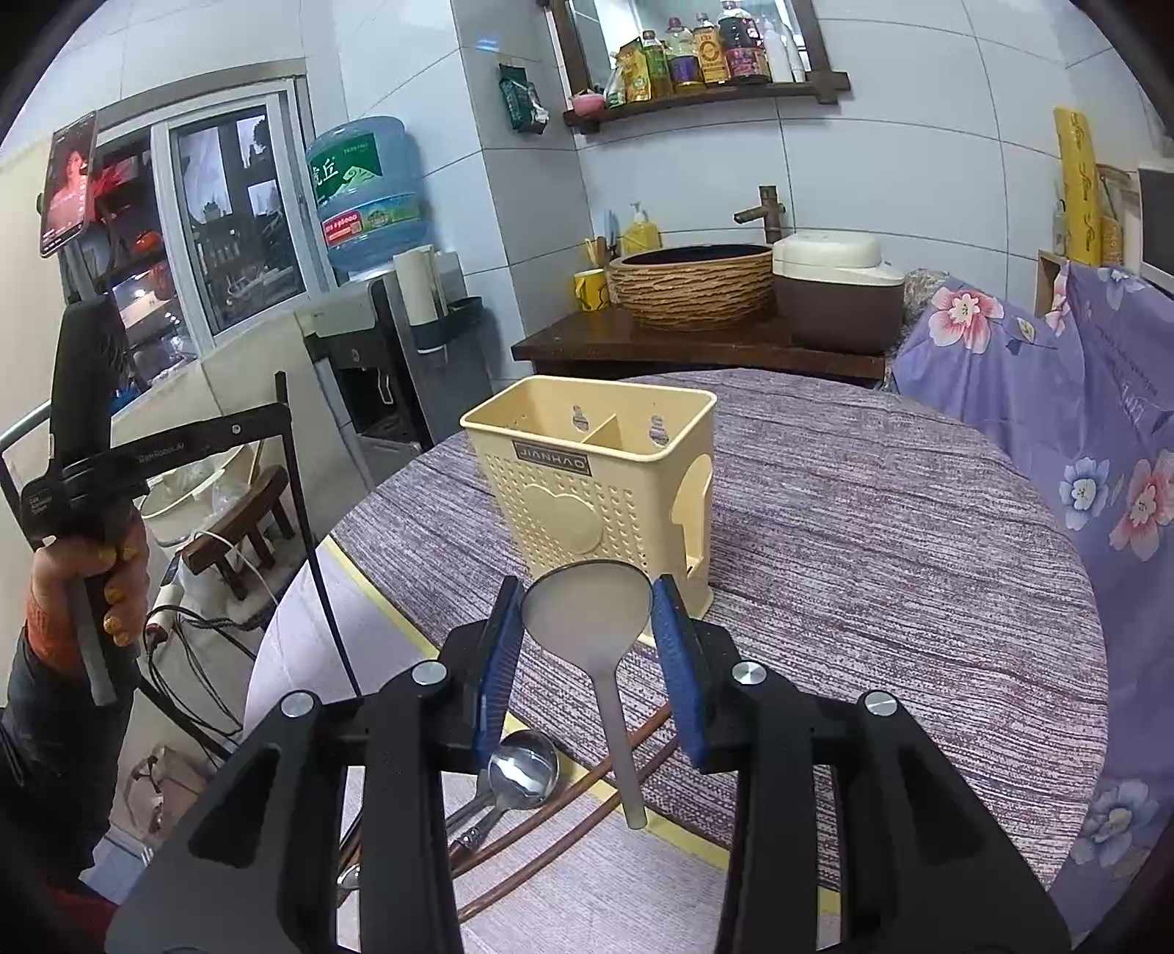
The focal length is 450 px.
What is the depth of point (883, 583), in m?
0.273
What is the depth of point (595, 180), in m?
1.117
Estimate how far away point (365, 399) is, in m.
1.101
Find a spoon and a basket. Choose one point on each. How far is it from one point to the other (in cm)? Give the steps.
Spoon: at (523, 766), depth ≈ 20.8 cm
Basket: at (593, 468), depth ≈ 21.7 cm
Difference in the image plane ≈ 16.7 cm
Depth difference = 21.7 − 20.8 = 0.9 cm
Distance = √(difference in the image plane² + depth difference²) = √(16.7² + 0.9²) = 16.7 cm
